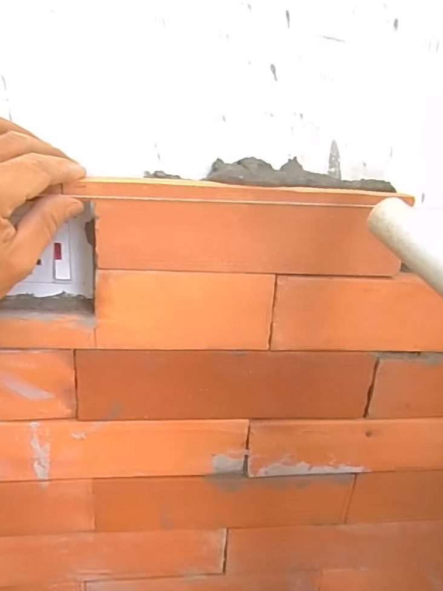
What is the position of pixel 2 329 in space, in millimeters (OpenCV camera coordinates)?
(-152, 24, 316)

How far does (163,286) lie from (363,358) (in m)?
0.17

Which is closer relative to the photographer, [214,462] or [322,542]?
[214,462]

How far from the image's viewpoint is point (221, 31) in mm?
291

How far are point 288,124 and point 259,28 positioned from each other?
0.203ft

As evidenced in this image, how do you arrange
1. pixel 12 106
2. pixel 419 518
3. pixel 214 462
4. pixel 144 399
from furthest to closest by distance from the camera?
pixel 419 518
pixel 214 462
pixel 144 399
pixel 12 106

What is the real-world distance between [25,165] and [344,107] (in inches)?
8.33

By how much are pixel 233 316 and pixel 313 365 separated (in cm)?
7.8

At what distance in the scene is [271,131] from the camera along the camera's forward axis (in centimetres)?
31.8

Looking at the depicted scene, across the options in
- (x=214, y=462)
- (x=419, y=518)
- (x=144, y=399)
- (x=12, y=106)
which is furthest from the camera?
(x=419, y=518)

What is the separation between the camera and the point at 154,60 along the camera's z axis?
0.29 meters

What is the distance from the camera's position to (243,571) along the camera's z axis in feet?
1.48

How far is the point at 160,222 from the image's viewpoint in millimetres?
303

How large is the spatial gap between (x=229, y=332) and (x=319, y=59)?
197mm

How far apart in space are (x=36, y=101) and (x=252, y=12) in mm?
151

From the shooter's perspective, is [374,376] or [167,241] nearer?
[167,241]

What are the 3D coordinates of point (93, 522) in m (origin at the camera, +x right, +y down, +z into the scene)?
(-0.113, 0.201, 0.403)

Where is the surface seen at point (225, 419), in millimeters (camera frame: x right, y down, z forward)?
(3, 101, 370)

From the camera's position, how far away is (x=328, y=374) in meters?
0.36

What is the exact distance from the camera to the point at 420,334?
0.36m

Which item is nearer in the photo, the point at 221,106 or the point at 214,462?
the point at 221,106

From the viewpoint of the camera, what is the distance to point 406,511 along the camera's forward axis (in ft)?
1.46

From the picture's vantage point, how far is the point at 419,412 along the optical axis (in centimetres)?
39.1
